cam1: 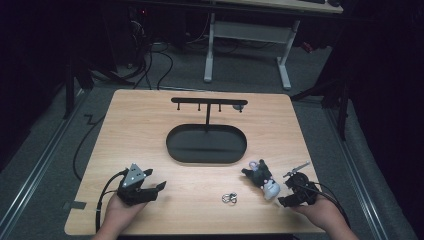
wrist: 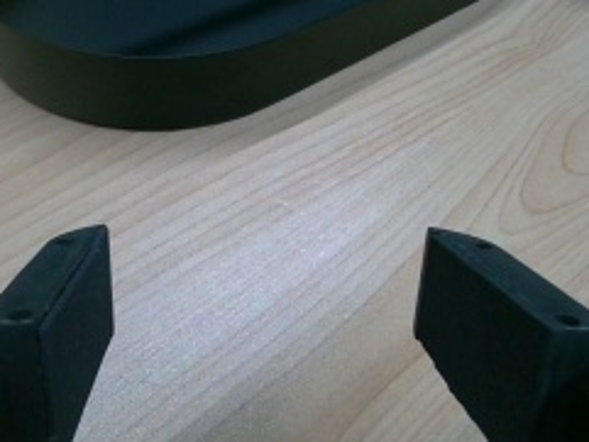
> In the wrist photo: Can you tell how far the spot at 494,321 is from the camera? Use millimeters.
about 83 mm
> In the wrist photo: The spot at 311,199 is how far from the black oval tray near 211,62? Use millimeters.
about 57 mm
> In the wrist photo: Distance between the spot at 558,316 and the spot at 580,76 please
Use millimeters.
about 209 mm
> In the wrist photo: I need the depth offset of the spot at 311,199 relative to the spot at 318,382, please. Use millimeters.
about 41 mm
